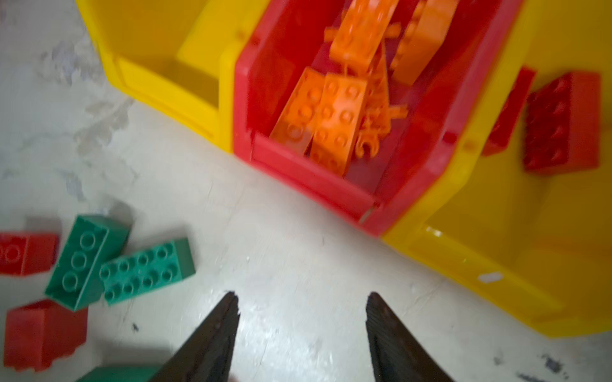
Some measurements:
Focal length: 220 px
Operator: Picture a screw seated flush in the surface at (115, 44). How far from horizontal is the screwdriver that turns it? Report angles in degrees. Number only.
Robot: 6
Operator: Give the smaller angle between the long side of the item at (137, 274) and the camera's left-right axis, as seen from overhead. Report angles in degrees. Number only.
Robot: 17
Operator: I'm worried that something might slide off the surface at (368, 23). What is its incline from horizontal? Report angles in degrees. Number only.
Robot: 7
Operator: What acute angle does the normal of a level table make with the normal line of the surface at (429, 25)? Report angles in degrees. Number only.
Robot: 1
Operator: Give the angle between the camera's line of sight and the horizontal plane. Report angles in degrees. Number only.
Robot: 84
